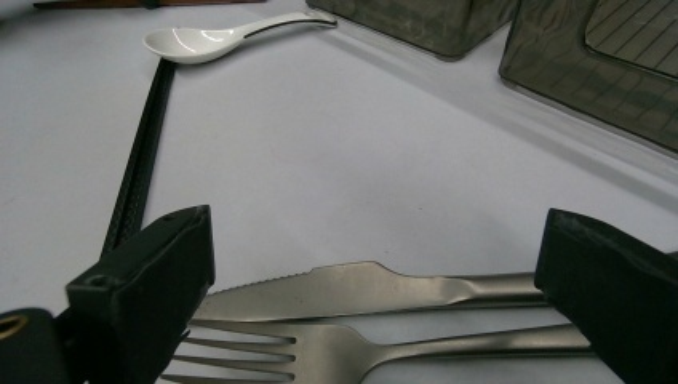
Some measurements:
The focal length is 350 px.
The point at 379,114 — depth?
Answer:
19.1 cm
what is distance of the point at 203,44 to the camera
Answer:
24.7 cm
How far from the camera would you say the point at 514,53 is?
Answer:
17.8 cm
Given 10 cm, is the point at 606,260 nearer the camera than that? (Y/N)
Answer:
Y
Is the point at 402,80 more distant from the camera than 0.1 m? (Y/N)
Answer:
Y
